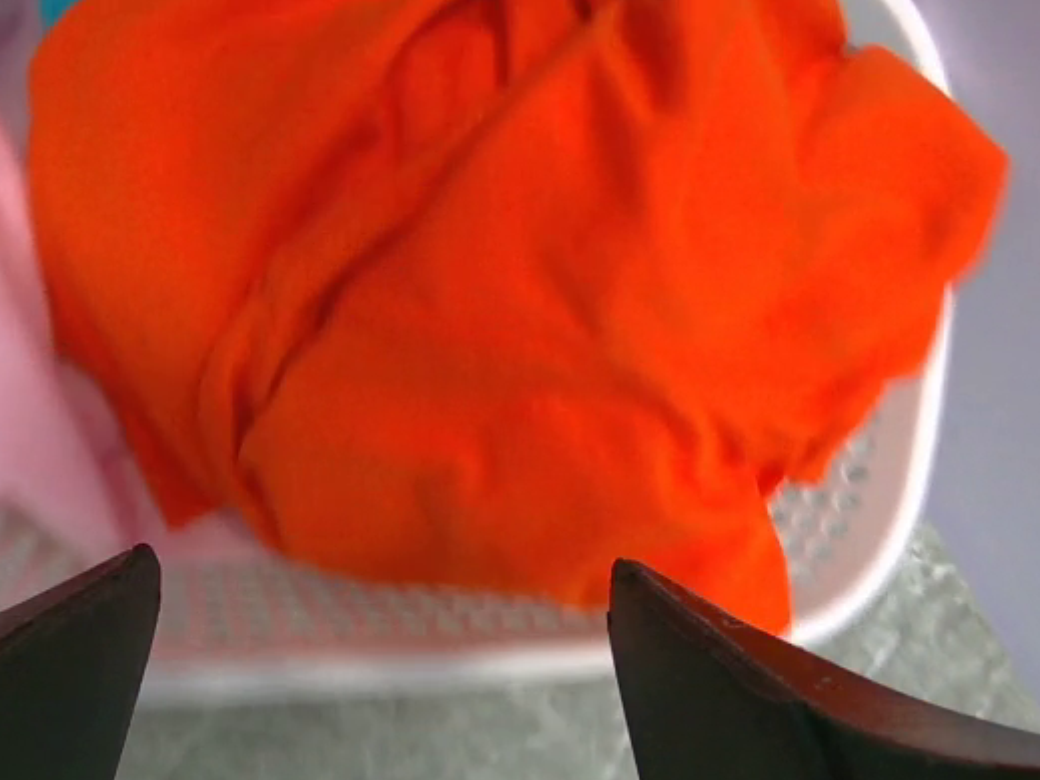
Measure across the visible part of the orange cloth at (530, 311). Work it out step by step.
True span: about 23.4 cm
Edges: (55, 311), (936, 311)
Span in pixels = 936 - 55 = 881 px
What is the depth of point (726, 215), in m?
0.18
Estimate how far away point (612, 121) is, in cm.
16.4
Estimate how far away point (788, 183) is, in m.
0.18
